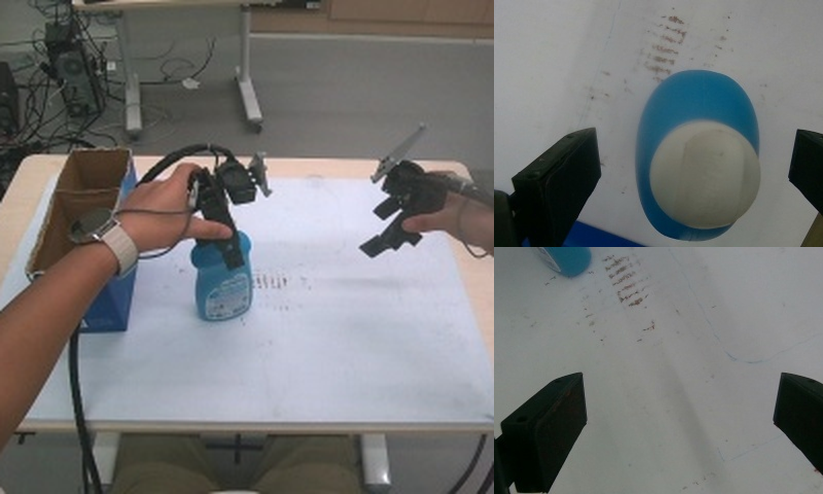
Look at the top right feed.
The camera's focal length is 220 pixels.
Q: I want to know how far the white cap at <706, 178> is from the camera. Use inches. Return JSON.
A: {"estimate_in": 2.2}
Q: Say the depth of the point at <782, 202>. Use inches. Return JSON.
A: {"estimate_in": 10.0}
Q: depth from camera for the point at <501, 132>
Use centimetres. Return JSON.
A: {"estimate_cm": 27.2}
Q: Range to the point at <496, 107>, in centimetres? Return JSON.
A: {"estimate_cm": 26.9}
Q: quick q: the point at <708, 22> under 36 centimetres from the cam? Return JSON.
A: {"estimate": true}
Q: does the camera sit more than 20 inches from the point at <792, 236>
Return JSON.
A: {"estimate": false}
